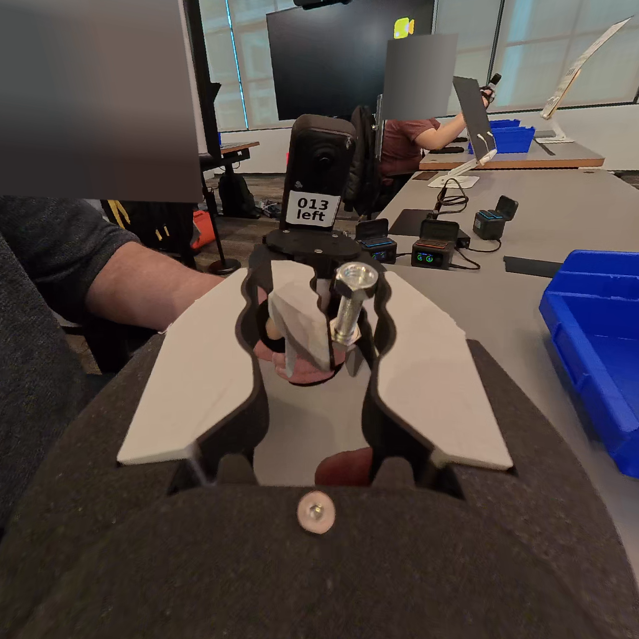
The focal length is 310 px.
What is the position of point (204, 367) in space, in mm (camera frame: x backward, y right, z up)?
(-79, -29, -12)

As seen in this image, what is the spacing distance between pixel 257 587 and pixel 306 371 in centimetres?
19.8

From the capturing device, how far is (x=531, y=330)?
1.287 ft

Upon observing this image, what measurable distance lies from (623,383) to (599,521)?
1.195 ft

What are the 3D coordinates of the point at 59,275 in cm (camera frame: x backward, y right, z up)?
(-32.0, -27.6, 4.9)

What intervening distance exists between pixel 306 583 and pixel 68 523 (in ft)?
0.131

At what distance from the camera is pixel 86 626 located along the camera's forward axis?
4.0cm

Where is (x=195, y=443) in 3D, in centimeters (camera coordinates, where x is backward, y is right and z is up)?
(-6.3, -2.5, -2.4)

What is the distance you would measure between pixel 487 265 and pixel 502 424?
0.669 meters

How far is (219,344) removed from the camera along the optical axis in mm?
86

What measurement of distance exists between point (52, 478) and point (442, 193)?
1.266 meters

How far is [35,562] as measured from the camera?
0.048m

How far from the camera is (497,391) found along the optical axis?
77mm

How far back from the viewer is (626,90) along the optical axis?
11.058ft

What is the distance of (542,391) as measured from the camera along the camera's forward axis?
316mm

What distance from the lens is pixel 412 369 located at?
0.267 ft

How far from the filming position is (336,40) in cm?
287.4
